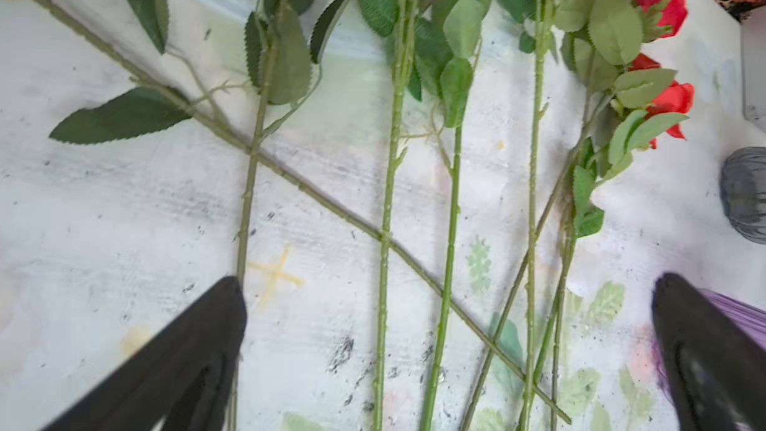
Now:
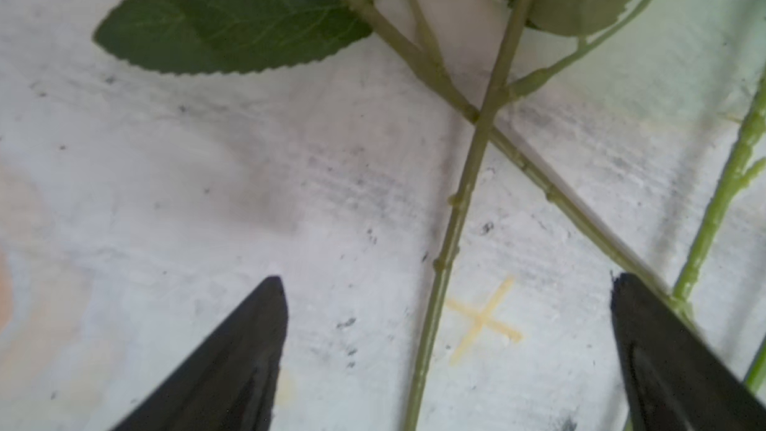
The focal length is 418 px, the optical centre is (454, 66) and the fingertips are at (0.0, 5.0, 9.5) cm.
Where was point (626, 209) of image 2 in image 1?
[352, 193]
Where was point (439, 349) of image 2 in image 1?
[250, 297]
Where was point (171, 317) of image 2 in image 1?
[73, 299]
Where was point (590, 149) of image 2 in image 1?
[323, 164]
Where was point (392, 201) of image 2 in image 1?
[211, 207]
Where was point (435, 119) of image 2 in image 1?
[232, 160]
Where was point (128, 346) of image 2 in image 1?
[43, 324]
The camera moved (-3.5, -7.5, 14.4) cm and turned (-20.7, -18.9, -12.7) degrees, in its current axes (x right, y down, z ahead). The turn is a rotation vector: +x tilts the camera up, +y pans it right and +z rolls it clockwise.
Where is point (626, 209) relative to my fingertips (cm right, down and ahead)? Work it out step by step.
Same point in image 1: (352, 193)
Lens distortion: small
Without the rotation = (352, 193) rotated by (20.7, 18.9, 12.7) degrees = (486, 28)
Disparity in y = 28 − 209 = -181 px
Pixels from centre = 28 − 66 = -38 px
Depth = (focal length × move down − pixels from centre × move ahead) ÷ disparity = (418 × (-7.5) − (-38) × 14.4) ÷ (-181) = (-3135 − (-547.2)) ÷ (-181) = -2587.8 ÷ (-181) = 14.3 cm
Right of the camera ≈ 5.9 cm
Down from the camera ≈ 4.6 cm
Offset = (right, down, depth) − fingertips = (5.9, 4.6, 14.3) − (0.0, 5.0, 9.5) = (5.9, -0.4, 4.8) cm
If I closed now, would that point be between the fingertips? no
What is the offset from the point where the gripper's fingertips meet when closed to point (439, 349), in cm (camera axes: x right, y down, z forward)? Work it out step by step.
Same point in image 1: (250, 297)
Lens distortion: small
Without the rotation = (250, 297) rotated by (20.7, 18.9, 12.7) degrees = (392, 88)
Disparity in y = 88 − 349 = -261 px
Pixels from centre = 88 − 66 = 22 px
Depth = (focal length × move down − pixels from centre × move ahead) ÷ disparity = (418 × (-7.5) − 22 × 14.4) ÷ (-261) = (-3135 − 316.8) ÷ (-261) = -3451.8 ÷ (-261) = 13.2 cm
Right of the camera ≈ -0.5 cm
Down from the camera ≈ 8.4 cm
Offset = (right, down, depth) − fingertips = (-0.5, 8.4, 13.2) − (0.0, 5.0, 9.5) = (-0.5, 3.4, 3.7) cm
If I closed now, would that point be between the fingertips? no
